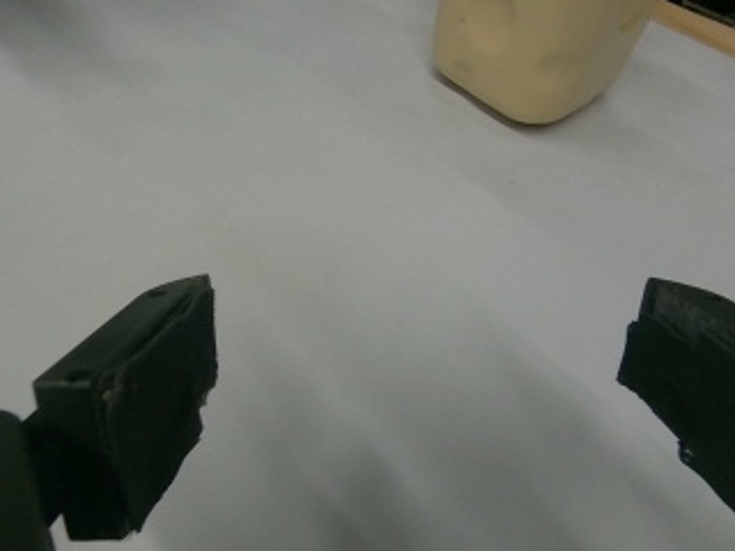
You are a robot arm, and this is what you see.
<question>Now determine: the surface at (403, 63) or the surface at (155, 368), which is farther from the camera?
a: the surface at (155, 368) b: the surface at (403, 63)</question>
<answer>b</answer>
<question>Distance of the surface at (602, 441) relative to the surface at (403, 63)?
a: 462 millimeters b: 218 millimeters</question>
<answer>b</answer>
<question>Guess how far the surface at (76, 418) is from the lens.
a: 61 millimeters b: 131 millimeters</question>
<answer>a</answer>
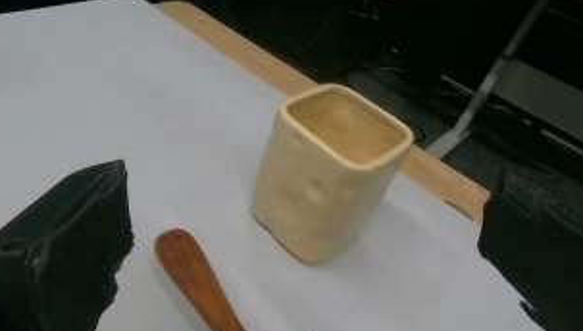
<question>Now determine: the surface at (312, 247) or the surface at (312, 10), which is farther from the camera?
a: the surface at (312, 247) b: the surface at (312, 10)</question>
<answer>b</answer>
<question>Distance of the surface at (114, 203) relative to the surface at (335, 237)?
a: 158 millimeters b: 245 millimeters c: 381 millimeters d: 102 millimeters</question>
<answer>b</answer>
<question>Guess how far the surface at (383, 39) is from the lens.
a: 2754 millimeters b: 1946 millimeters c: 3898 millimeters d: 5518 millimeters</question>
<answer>b</answer>
